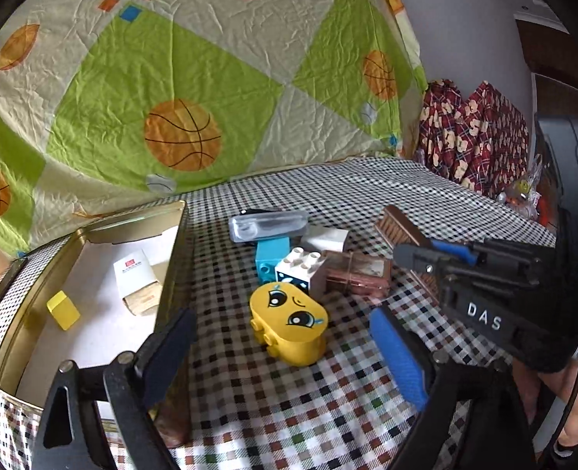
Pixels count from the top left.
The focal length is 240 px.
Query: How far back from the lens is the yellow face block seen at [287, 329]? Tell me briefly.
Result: Around 0.138 m.
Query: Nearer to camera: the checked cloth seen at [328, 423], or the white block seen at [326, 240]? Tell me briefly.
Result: The checked cloth is closest.
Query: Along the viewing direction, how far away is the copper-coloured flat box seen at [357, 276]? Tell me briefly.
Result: About 0.196 m from the camera.
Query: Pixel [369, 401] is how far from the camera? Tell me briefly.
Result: Roughly 0.114 m from the viewpoint.
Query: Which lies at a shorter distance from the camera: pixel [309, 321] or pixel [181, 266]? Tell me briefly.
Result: Pixel [309, 321] is the nearer one.
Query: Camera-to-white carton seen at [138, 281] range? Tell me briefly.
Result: It's 0.182 m away.
